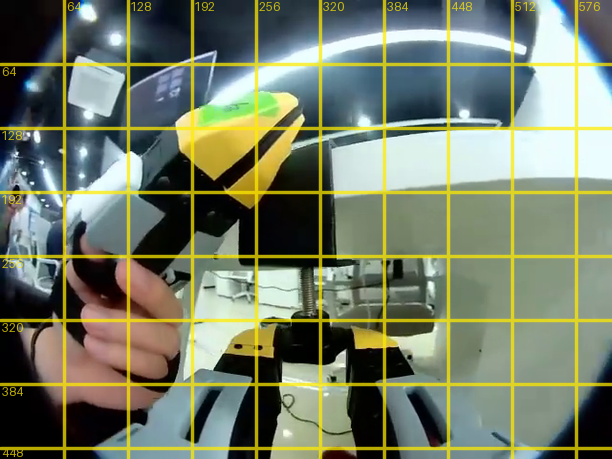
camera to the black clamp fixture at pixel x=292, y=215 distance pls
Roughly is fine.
10 cm.
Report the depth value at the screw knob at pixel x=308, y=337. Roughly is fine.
9 cm.
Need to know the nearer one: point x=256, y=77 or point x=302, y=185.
Point x=302, y=185.
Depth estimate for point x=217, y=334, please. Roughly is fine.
162 cm.
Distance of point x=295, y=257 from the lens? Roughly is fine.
9 cm.
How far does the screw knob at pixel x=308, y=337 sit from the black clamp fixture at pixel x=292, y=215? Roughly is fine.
6 cm.
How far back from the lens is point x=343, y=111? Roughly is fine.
273 cm.
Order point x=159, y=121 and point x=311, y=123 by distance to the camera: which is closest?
Point x=159, y=121.
